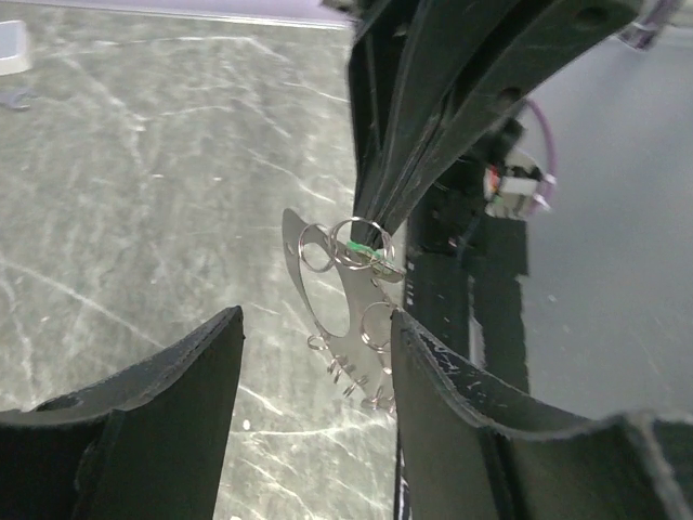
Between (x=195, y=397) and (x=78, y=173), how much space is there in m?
0.515

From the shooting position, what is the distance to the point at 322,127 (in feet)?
1.829

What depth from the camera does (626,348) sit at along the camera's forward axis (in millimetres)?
453

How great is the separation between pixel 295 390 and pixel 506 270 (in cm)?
24.3

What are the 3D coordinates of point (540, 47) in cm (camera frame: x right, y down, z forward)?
(5.4, -5.9, 13.0)

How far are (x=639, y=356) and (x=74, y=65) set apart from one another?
72.9cm

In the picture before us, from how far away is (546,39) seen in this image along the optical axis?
12.8cm

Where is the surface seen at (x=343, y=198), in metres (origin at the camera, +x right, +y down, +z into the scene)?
(-0.003, -0.067, 0.516)

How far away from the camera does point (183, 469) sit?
0.089 m

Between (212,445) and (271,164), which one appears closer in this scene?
(212,445)

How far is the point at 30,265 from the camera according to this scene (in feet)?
1.534

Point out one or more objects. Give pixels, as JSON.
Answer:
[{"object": "keyring", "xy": [354, 284]}]

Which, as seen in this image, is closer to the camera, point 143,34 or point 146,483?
point 146,483

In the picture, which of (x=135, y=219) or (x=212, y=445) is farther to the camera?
(x=135, y=219)

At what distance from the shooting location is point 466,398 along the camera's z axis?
8.0 centimetres

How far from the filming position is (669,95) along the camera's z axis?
599 millimetres

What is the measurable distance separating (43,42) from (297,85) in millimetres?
343

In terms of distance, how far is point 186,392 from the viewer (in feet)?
0.299
